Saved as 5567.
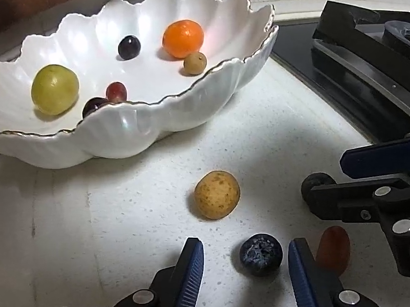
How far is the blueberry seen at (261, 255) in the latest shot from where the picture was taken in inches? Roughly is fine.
5
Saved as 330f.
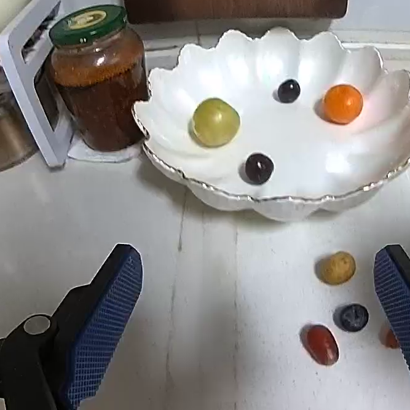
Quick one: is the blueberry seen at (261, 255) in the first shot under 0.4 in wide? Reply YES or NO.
NO
